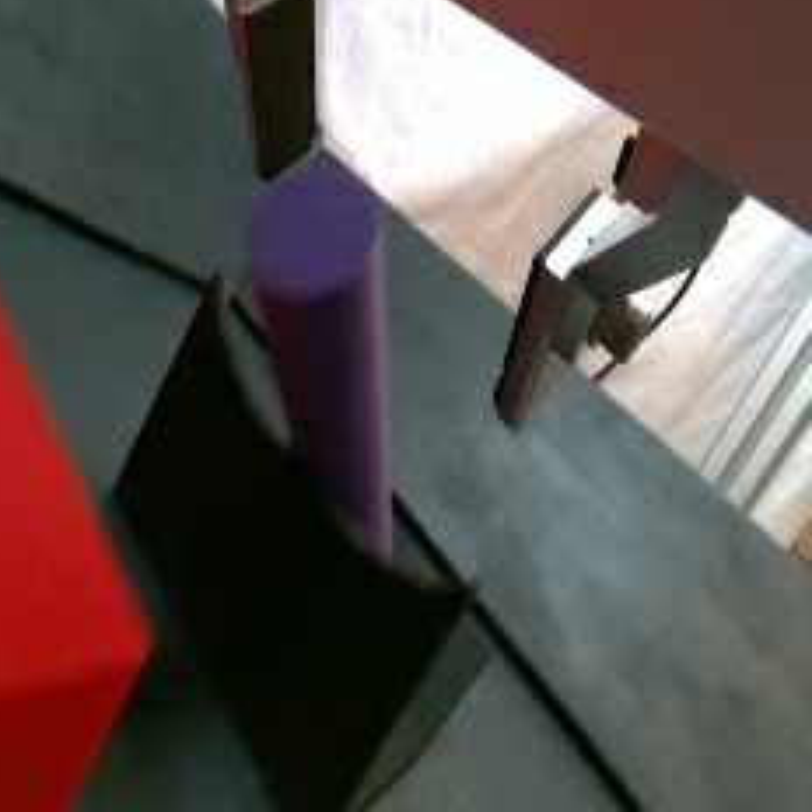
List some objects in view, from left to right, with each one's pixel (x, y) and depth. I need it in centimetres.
purple cylinder: [313, 243]; 12.5 cm
black curved holder: [334, 666]; 15.1 cm

